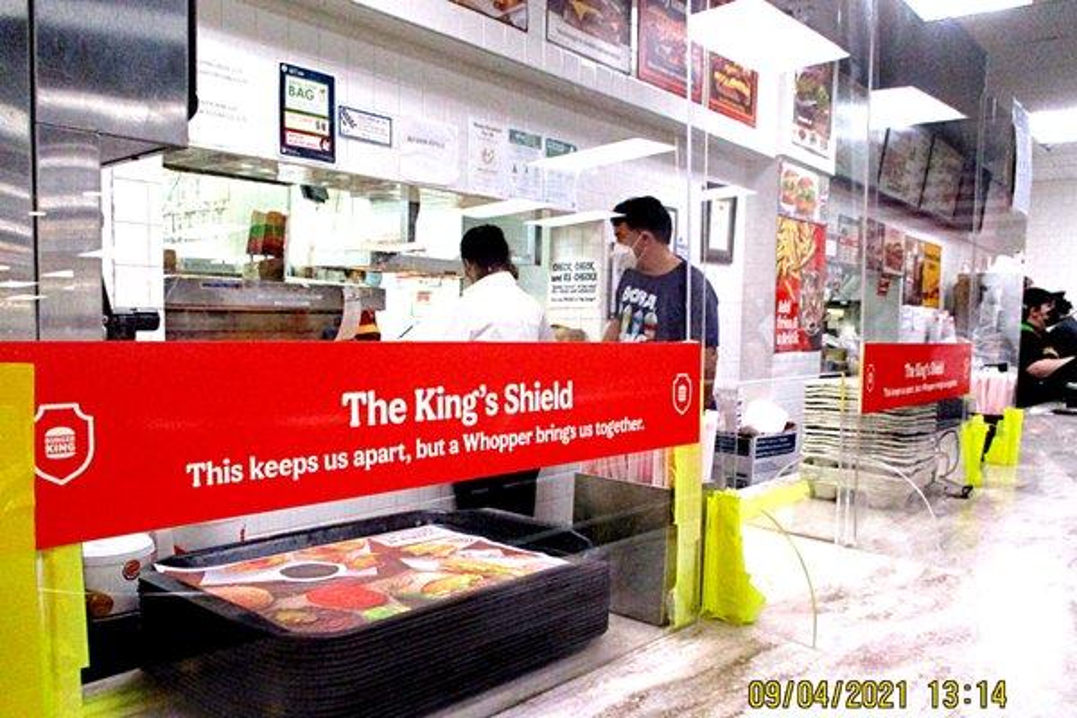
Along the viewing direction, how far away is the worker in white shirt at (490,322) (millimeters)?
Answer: approximately 4018 millimeters
